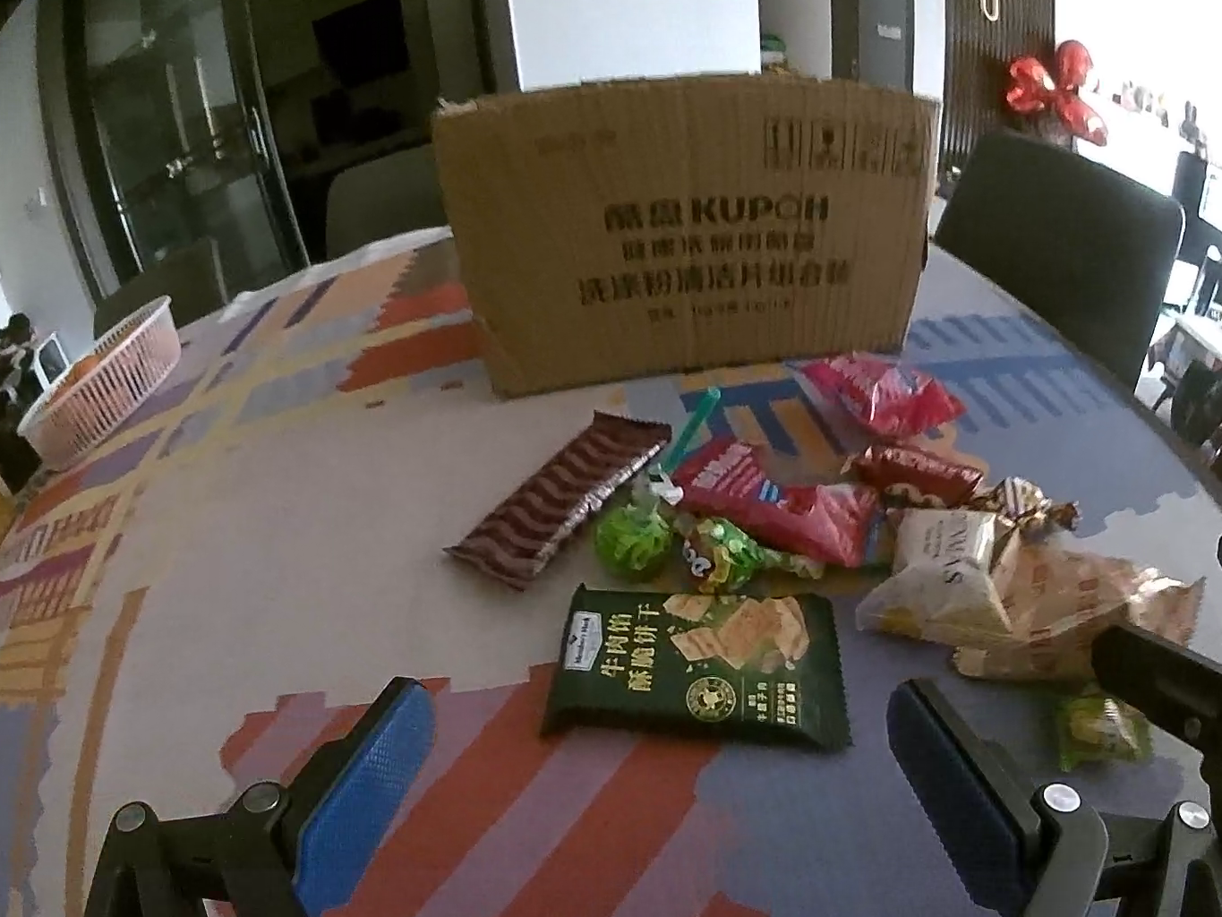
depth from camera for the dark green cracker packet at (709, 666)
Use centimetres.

15.6 centimetres

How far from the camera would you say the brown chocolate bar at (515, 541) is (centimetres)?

19.3 centimetres

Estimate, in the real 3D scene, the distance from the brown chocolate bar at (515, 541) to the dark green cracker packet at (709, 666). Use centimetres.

8.4 centimetres

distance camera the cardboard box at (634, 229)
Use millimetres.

215 millimetres

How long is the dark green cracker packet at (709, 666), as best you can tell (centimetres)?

8.5 centimetres

